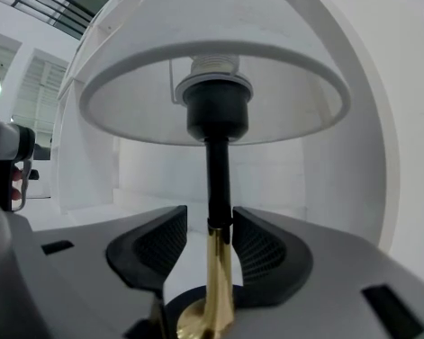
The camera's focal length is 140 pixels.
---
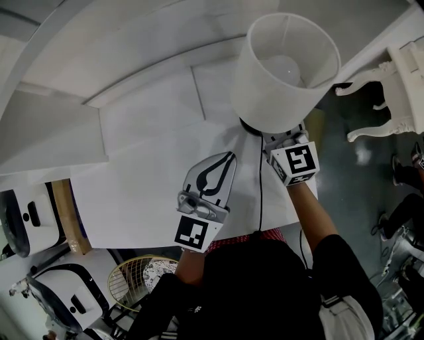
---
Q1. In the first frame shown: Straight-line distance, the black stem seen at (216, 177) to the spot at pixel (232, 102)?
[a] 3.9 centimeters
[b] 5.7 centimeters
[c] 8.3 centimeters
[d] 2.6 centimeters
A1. [b]

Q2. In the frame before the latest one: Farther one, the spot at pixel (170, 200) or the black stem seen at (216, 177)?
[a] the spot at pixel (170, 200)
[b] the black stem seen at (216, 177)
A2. [a]

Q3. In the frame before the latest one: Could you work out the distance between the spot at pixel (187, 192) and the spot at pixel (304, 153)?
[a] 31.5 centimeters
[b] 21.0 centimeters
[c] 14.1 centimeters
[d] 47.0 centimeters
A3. [a]

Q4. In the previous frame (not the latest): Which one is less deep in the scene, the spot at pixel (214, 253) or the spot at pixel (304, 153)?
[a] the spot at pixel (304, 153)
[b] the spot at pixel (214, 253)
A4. [b]

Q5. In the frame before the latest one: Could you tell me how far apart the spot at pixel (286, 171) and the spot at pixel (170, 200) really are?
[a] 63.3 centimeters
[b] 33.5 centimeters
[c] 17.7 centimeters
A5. [b]

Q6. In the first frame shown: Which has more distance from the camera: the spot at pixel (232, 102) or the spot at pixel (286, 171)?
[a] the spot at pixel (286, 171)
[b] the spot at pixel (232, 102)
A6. [a]

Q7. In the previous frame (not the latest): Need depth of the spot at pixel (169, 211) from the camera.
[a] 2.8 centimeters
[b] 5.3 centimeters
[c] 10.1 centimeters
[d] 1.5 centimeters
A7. [c]

